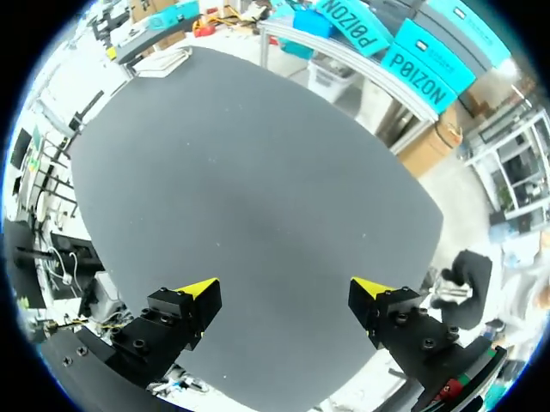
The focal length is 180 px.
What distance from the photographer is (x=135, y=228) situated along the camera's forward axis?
0.289m

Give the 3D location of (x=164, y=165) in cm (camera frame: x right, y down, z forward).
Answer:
(-26.1, -10.5, 32.5)

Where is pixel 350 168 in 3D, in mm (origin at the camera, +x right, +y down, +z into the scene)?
(140, -95, 363)

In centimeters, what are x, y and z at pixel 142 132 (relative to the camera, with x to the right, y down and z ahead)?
(-37.8, -21.5, 33.8)

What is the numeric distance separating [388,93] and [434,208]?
2.864 feet

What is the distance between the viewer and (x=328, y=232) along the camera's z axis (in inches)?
12.92

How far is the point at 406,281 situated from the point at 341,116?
1.394 ft

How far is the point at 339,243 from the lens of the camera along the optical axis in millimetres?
326

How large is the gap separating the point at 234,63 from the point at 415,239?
0.714m

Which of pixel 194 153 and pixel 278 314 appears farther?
pixel 194 153

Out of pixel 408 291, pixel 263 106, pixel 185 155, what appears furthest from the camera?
pixel 263 106

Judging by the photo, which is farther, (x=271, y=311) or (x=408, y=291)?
(x=271, y=311)

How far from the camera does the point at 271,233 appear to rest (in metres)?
0.317

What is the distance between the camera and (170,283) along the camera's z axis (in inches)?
10.87

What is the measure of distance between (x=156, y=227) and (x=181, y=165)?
0.137m

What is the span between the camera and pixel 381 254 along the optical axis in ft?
1.079

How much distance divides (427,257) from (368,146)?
0.314m

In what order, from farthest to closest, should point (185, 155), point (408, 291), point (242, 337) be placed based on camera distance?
point (185, 155) > point (242, 337) > point (408, 291)

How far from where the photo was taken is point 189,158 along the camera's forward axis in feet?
1.094

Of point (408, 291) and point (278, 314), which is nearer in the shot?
point (408, 291)

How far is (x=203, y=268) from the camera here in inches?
11.46

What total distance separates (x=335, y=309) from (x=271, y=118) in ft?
1.383

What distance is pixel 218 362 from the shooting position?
0.248 meters
